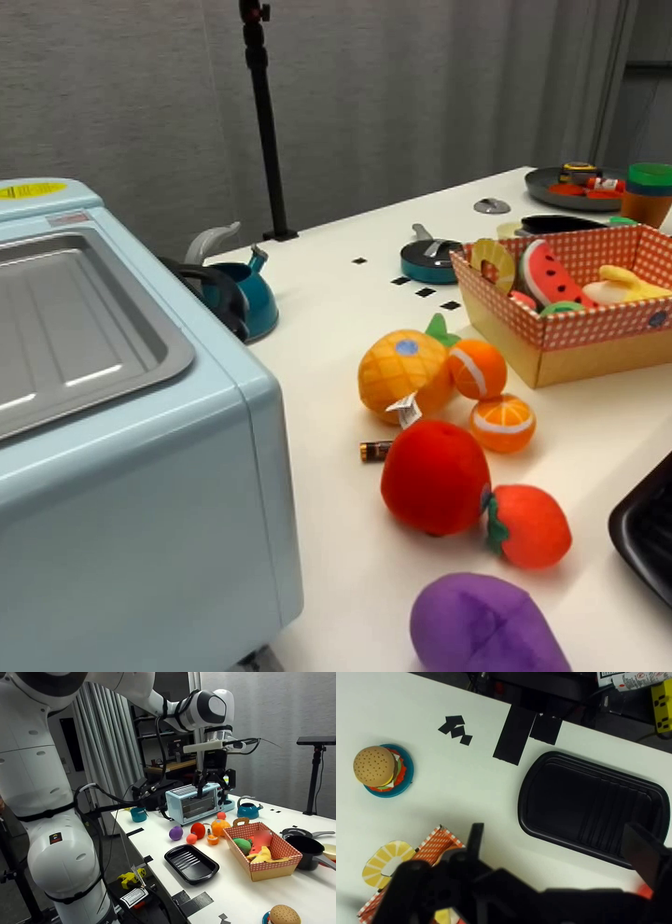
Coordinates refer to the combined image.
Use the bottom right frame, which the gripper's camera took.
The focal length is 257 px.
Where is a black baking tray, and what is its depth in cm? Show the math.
Pixel: (564, 801)
Opposite edges: (521, 785), (666, 834)
Size in the image = √((666 − 521)² + (834 − 785)²) = 153 px
Physical size ≈ 25.9 cm
Distance = focal length × physical size / size in the image = 257 × 25.9 / 153 = 43.5 cm
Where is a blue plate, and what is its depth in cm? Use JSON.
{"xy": [407, 777], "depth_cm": 47.3}
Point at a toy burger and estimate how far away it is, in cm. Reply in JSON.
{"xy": [373, 765], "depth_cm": 41.9}
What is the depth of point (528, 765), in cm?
47.7
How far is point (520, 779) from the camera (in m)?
0.476
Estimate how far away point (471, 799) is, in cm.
47.7
